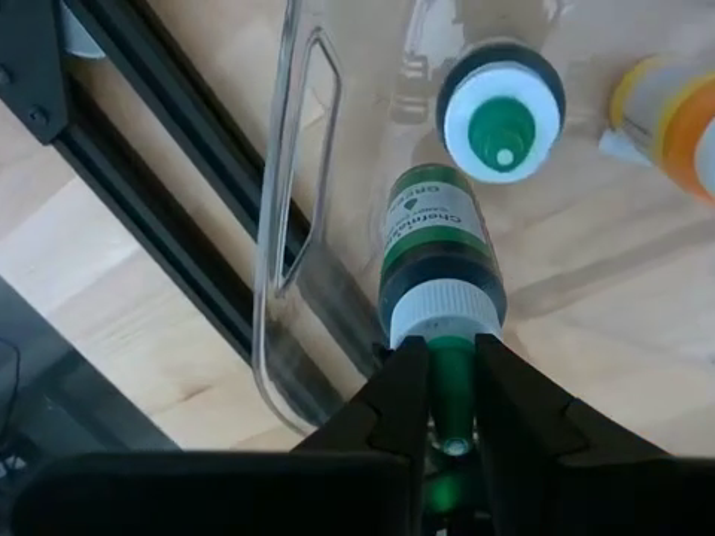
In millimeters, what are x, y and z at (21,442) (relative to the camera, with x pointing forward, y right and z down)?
(1437, -945, 496)

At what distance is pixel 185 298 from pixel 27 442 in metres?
1.485

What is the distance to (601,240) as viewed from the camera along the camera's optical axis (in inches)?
8.55

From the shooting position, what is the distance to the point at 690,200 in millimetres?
199

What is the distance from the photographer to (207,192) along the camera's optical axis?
25.5cm

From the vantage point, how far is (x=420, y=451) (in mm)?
71

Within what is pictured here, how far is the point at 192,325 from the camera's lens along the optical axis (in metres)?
0.301

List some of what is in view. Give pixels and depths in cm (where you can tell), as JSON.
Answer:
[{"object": "green-capped little bottle", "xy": [438, 256], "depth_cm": 11.7}, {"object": "green-capped neighbour bottle", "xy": [499, 110], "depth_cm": 10.8}, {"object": "clear plastic tub", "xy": [292, 237]}]

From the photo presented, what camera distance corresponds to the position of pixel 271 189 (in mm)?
236

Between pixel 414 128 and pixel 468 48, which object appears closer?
pixel 468 48

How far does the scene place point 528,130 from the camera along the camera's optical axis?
0.108m

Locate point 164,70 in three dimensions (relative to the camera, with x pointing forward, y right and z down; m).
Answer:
(0.213, -0.081, -0.084)

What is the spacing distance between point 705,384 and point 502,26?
8.25 inches

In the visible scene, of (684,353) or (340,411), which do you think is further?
(684,353)

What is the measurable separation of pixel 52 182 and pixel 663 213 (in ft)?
1.022

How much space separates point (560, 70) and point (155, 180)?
0.200 m

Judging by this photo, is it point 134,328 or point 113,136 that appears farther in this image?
point 134,328

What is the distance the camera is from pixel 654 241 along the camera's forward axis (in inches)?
8.31
